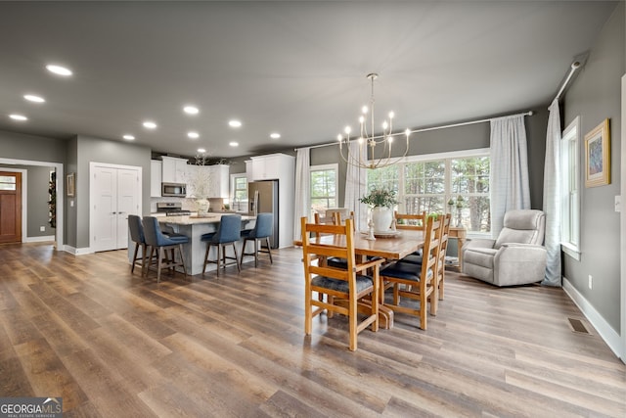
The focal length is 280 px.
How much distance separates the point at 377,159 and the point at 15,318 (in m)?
5.58

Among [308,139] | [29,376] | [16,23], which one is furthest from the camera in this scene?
[308,139]

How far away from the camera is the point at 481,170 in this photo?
187 inches

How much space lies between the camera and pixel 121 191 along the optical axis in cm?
651

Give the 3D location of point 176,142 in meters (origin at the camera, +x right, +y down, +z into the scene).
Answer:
(-3.17, -1.54, 6.52)

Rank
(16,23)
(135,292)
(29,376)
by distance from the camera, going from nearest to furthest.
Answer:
1. (29,376)
2. (16,23)
3. (135,292)

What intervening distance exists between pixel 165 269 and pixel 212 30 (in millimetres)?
3729

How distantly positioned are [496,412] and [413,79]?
3.04 meters

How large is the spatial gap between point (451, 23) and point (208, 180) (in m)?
7.07

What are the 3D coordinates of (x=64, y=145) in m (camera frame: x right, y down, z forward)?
(-5.68, -1.45, 6.41)

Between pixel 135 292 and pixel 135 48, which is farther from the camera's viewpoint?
pixel 135 292

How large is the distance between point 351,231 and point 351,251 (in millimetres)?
147

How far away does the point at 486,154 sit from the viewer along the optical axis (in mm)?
4637

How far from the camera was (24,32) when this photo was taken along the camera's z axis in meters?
2.28

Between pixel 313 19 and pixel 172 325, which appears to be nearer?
pixel 313 19

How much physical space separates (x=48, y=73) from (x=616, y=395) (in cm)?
540

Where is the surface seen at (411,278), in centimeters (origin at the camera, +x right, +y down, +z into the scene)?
(88, 62, 252)

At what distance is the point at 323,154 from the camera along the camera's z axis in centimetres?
662

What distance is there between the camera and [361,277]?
2.39 m

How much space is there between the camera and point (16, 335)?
7.57 ft

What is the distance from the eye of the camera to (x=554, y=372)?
5.94 feet

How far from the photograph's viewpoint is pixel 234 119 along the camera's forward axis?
4.76 m

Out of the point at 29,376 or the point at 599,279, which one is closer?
the point at 29,376
